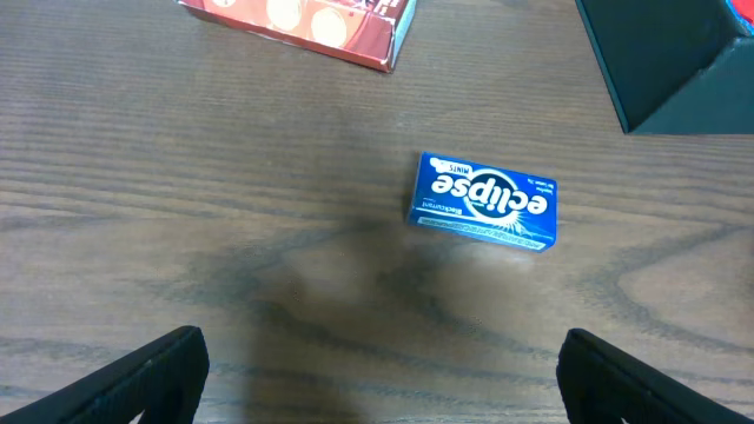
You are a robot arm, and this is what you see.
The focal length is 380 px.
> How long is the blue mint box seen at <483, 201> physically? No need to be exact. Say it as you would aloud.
Seventy-six millimetres.
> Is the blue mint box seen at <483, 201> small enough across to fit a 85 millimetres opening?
Yep.
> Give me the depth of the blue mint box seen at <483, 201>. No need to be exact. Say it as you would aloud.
One hundred ninety-eight millimetres.
